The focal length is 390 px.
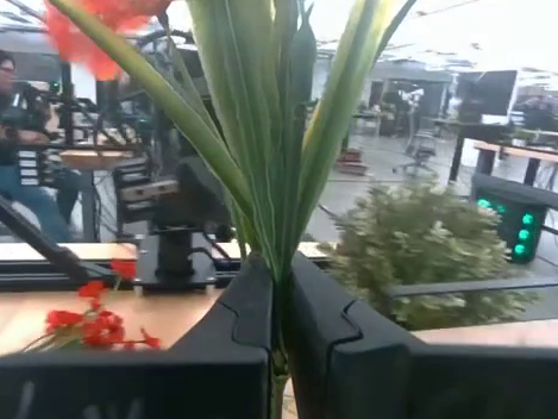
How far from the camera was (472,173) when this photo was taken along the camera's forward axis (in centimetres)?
383.9

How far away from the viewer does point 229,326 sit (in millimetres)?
64

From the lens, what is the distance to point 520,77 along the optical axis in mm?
3582

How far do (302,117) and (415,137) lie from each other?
13.775 ft

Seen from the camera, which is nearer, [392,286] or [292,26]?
[292,26]

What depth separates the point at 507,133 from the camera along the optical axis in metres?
3.66

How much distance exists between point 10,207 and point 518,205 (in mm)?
3422

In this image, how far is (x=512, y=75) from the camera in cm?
360.7

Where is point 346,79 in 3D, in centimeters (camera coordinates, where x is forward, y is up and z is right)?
(9.7, 3.2, 1.6)

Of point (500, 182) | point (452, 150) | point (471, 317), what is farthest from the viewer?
point (452, 150)

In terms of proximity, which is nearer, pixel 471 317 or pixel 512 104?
pixel 471 317

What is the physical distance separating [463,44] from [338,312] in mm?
4334

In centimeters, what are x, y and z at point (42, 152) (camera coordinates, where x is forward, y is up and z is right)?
(170.1, 26.5, -111.0)

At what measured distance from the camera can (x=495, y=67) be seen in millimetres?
3667

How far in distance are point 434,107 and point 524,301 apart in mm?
3963

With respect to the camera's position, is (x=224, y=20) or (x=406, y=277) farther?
(x=406, y=277)

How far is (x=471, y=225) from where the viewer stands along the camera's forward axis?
1.210ft

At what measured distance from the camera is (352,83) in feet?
0.32

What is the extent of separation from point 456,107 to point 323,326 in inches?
167.14

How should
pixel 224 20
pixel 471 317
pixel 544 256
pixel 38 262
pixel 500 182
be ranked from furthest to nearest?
pixel 500 182 > pixel 544 256 > pixel 38 262 > pixel 471 317 > pixel 224 20

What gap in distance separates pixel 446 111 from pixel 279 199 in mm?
4219

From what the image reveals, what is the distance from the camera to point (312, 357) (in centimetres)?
7.4

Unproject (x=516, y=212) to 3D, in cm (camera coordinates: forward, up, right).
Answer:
(314.0, -2.2, 180.8)
